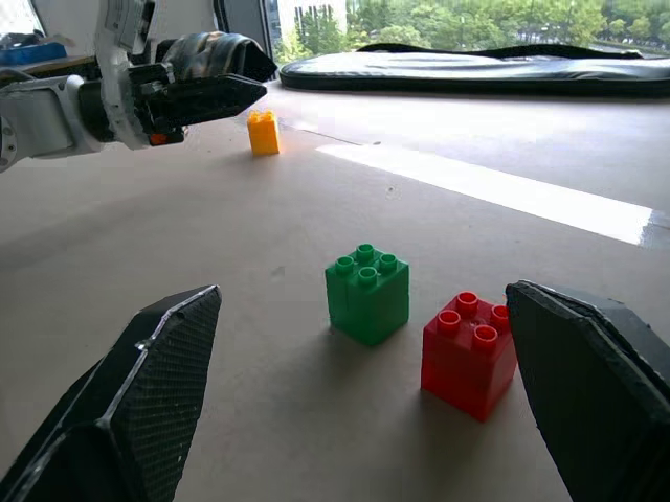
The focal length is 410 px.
<question>Of the spot at (326, 89) and the spot at (335, 250), which is a longer way from the camera?</question>
<answer>The spot at (326, 89).</answer>
<question>Of the spot at (511, 120) and the spot at (626, 279), which is a longer way from the camera?</question>
<answer>The spot at (511, 120).</answer>
<question>Of the spot at (228, 277) and the spot at (296, 223), which is a longer way from the camera?</question>
<answer>The spot at (296, 223).</answer>
<question>Roughly how far is the spot at (511, 120) from the spot at (296, 223) in the actual scene?</question>
<answer>Approximately 13.1 in.</answer>
<question>What's the distance to the spot at (525, 218) from the camera position?</question>
<answer>Approximately 12.0 in.</answer>
